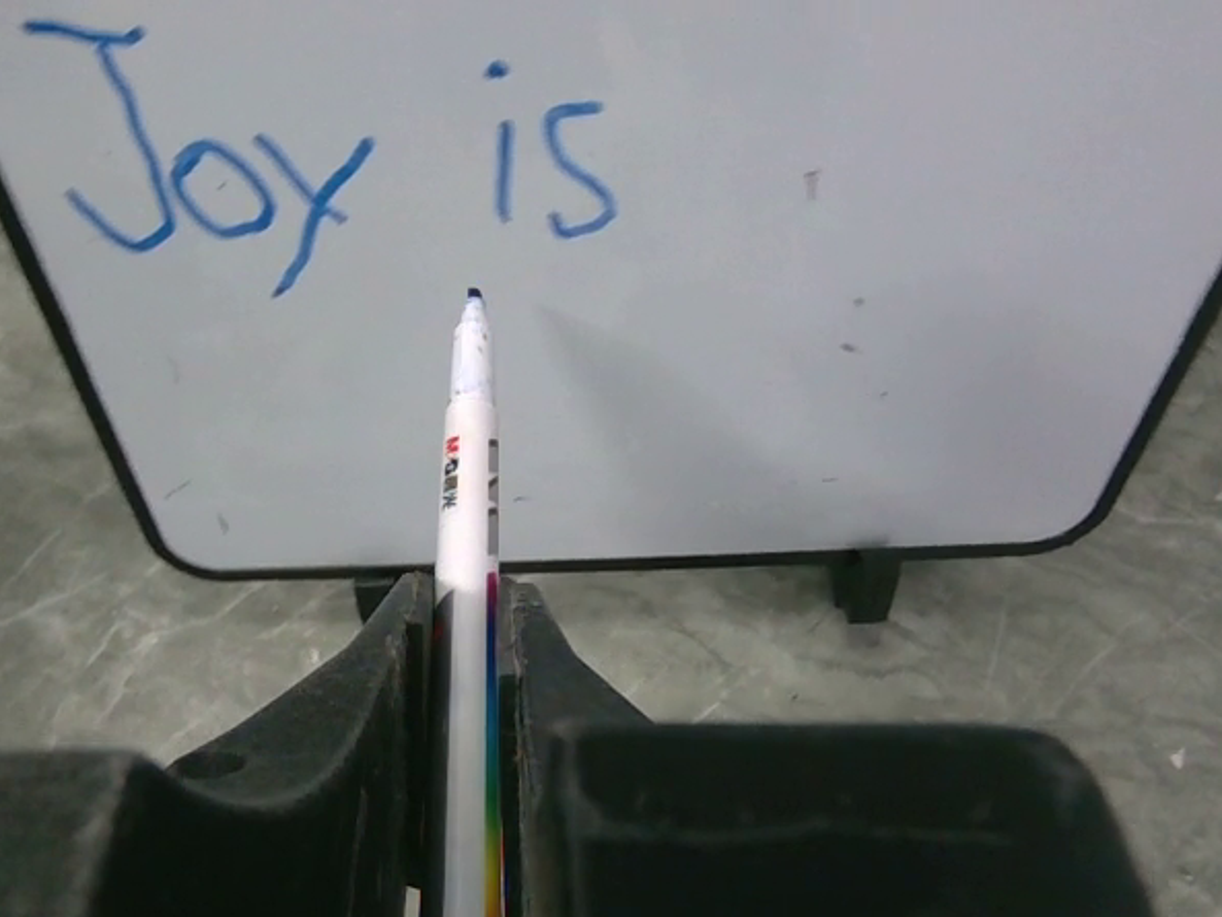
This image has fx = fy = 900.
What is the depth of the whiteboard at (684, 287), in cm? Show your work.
Real size: about 29.1 cm
Edge pixels: (34, 287), (1214, 287)
Size in the image = 1214 - 34 = 1180 px
Distance = focal length * real size / size in the image = 900 * 29.1 / 1180 = 22.2 cm
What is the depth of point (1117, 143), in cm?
19.4
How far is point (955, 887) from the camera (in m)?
0.031
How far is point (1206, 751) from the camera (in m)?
0.299
